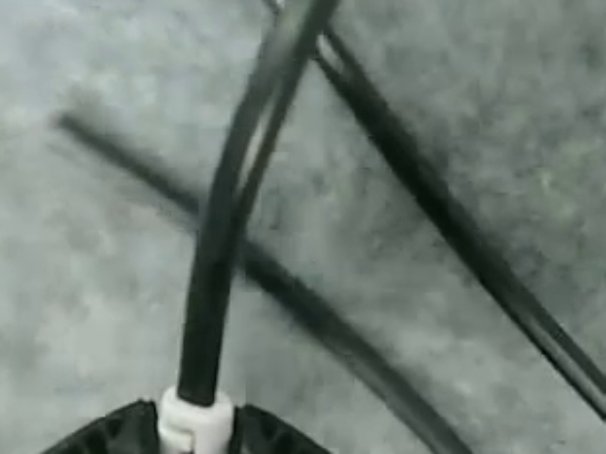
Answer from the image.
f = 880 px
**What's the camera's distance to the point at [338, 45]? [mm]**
138 millimeters.

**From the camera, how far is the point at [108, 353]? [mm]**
152 millimeters.

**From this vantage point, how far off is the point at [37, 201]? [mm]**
145 millimeters.

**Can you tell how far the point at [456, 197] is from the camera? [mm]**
146 millimeters.

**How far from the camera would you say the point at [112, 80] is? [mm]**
140 millimeters.

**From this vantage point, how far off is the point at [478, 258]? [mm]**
144 millimeters.

